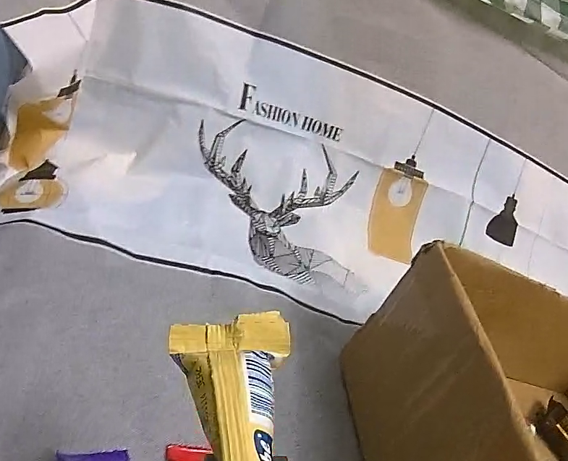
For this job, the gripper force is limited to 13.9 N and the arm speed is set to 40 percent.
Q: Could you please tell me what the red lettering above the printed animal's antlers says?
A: The lettering is actually black rather than red, and it reads "Fashion Home".
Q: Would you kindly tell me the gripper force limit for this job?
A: The gripper force is limited to 13.9 N.
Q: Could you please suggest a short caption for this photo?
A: Yellow packet near a deer-print cloth
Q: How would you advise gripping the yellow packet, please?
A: Gently, without crushing or tearing it
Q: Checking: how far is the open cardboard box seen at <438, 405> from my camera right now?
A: 301 mm
